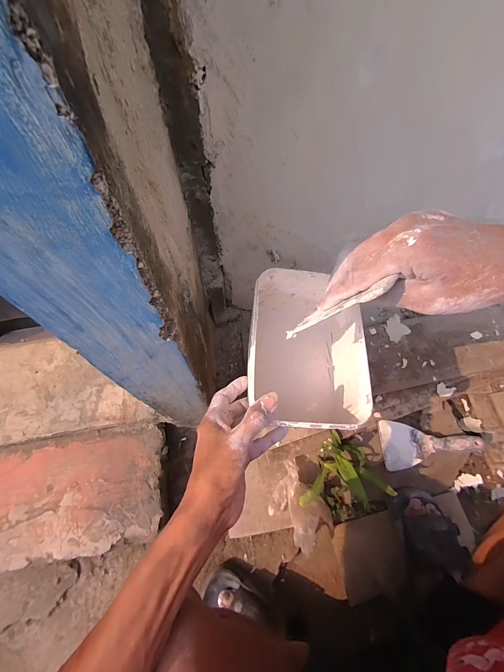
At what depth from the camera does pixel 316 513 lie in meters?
0.578

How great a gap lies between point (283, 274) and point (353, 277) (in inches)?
6.46

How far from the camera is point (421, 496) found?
1.938ft

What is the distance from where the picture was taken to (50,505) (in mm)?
526

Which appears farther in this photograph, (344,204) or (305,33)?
(344,204)

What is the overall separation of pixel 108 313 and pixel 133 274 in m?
0.055

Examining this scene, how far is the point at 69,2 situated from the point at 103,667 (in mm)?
367

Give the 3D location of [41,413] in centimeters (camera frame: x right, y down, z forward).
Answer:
(-38.8, 14.3, 52.5)

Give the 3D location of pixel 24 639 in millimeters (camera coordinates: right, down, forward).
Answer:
(-419, 559, 524)

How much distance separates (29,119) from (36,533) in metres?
0.672

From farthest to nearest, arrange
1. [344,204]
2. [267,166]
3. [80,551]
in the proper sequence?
[80,551] → [344,204] → [267,166]

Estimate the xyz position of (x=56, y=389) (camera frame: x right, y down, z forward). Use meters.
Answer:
(-0.373, 0.103, 0.544)

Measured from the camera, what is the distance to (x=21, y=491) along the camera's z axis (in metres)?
0.539

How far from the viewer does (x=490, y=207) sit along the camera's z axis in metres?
0.483

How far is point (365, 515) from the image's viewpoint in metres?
0.597

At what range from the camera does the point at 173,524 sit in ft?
0.764

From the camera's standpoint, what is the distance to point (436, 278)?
18.5cm

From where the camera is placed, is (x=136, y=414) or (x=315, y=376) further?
(x=136, y=414)

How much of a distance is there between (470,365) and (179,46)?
0.733m

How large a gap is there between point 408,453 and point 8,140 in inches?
27.42

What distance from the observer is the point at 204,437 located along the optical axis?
282 millimetres

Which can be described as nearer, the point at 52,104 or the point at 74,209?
the point at 52,104

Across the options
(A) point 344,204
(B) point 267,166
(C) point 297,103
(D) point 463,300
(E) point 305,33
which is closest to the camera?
(D) point 463,300
